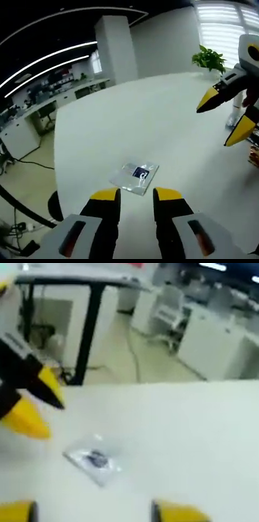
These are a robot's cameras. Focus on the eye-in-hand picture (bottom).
which is nearer, the table at x=242, y=463 or pixel x=209, y=355
Reply in plain English.
Answer: Between the table at x=242, y=463 and pixel x=209, y=355, the one that comes first in depth is the table at x=242, y=463.
Find the distance between pixel x=68, y=504 and the camera. Round it. Reply in plain English.
Answer: The camera is separated from pixel x=68, y=504 by 0.2 m.
How far into the scene is pixel x=65, y=382, counting from the camera? Round it. Reply in plain English.
Answer: The camera is separated from pixel x=65, y=382 by 1.8 m.
In this picture, how far from the camera is pixel x=113, y=390? Round it. Reply in plain English.
Answer: From where the picture was taken, pixel x=113, y=390 is about 0.4 m away.
closer one? the sachet at x=93, y=461 / pixel x=134, y=373
Reply in plain English.
Answer: Looking at the sachet at x=93, y=461 and pixel x=134, y=373, the camera sits closer to the sachet at x=93, y=461.
